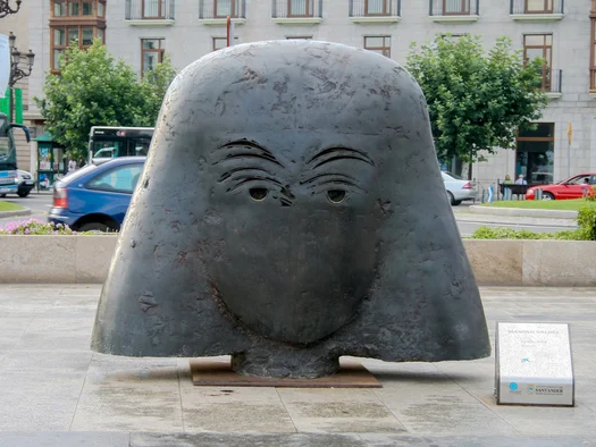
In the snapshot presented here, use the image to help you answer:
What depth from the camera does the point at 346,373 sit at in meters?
8.44

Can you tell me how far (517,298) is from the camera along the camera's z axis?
546 inches

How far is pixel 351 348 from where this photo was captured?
26.4 ft

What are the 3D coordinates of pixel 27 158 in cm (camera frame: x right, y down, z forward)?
(-1508, -364, 6009)

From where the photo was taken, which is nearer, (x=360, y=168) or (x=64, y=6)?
(x=360, y=168)

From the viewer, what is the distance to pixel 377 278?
26.1 ft

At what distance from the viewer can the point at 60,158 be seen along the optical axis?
56.2 metres

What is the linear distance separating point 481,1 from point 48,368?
45105 millimetres

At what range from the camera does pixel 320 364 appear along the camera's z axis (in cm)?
815

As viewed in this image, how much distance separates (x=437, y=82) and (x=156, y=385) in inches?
1534

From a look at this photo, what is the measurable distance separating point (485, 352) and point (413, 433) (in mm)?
1719

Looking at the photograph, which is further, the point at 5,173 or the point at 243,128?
the point at 5,173

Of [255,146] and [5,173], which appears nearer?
[255,146]

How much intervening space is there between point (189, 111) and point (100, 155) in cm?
2972

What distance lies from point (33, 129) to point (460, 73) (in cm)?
2545

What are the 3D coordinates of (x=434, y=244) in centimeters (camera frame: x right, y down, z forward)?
(101, 16, 804)

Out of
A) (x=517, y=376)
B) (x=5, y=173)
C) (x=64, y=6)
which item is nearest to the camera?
(x=517, y=376)

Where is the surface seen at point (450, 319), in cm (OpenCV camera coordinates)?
(113, 71, 802)

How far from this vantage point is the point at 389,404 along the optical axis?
748 centimetres

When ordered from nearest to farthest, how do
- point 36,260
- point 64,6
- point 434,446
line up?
point 434,446 → point 36,260 → point 64,6

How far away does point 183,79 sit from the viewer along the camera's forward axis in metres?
8.06

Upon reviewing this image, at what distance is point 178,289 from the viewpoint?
7.80m

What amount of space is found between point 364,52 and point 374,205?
1.19 metres
